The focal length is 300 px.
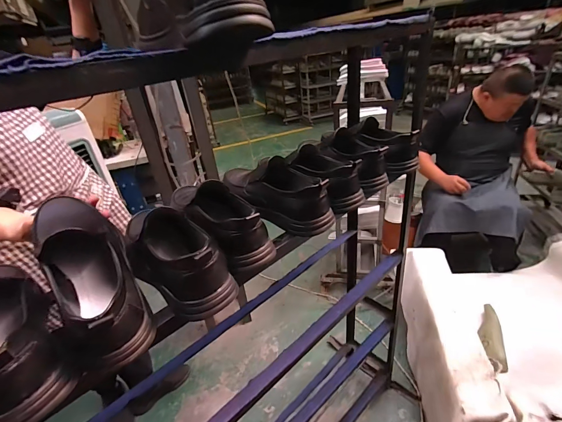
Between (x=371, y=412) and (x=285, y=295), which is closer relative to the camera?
(x=371, y=412)

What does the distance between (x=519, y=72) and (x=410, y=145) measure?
1.06m

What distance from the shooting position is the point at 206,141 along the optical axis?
110.3 cm

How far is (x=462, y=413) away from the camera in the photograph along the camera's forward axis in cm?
83.9

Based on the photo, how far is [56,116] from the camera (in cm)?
136.3

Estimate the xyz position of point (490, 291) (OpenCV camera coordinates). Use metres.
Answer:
(0.871, 0.334, 1.243)

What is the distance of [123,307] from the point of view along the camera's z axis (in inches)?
12.85

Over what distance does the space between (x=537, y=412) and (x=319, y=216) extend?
35.15 inches

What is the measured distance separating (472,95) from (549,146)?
0.71m

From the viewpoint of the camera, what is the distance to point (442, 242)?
174.3 cm

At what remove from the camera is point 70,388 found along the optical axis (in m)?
0.31

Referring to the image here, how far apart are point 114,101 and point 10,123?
4.465 ft

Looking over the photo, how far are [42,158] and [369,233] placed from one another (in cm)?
167.7

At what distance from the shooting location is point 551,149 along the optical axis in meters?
1.75

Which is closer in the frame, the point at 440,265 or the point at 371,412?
the point at 371,412

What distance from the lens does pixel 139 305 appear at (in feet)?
1.17

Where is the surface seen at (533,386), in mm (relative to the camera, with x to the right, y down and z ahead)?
(759, 524, 898)

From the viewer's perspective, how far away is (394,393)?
3.931ft

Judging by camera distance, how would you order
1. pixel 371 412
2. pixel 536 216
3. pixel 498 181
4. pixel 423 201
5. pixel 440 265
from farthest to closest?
pixel 536 216
pixel 423 201
pixel 498 181
pixel 440 265
pixel 371 412

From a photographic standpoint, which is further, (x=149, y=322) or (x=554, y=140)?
(x=554, y=140)

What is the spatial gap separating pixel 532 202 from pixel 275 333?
2006 mm

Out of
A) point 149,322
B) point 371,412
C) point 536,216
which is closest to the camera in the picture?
point 149,322

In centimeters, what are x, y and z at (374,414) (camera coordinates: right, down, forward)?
(36.0, 77.8, 114.6)
